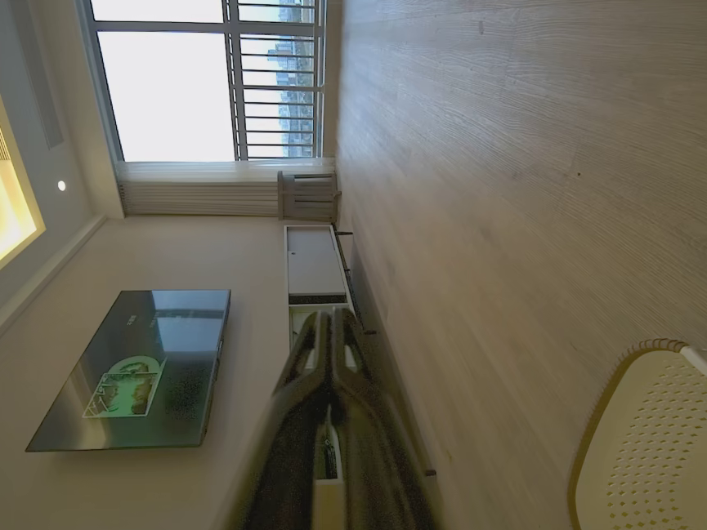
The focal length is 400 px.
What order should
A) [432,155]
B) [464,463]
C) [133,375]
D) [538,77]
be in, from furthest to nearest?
[133,375] → [432,155] → [464,463] → [538,77]

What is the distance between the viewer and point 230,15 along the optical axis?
367.4 centimetres

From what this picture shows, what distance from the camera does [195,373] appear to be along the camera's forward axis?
6.529ft

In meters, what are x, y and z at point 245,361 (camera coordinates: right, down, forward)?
(-0.587, 0.526, 2.182)

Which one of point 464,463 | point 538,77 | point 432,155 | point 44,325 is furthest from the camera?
point 44,325

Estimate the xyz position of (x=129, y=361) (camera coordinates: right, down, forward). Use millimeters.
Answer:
(-1183, 512, 2074)

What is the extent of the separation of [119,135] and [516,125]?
4.531m

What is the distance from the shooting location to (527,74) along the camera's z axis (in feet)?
2.718

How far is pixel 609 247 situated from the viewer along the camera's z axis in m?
0.643

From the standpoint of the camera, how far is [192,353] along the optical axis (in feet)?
6.920

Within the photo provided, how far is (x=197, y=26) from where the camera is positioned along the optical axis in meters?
3.751

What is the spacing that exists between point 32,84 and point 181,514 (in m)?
3.848

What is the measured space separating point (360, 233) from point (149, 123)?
2.961m

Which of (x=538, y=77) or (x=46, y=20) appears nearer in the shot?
(x=538, y=77)

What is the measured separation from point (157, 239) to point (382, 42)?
252.9cm

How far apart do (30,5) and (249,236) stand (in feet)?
9.552

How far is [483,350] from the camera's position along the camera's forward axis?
1.076 meters

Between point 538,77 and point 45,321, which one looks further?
point 45,321

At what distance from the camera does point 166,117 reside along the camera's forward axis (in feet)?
13.502

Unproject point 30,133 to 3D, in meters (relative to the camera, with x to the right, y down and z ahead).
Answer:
(-2.827, -1.153, 3.299)

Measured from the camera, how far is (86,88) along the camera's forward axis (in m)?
3.682

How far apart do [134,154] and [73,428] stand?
3406mm

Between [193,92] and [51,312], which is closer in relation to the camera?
[51,312]
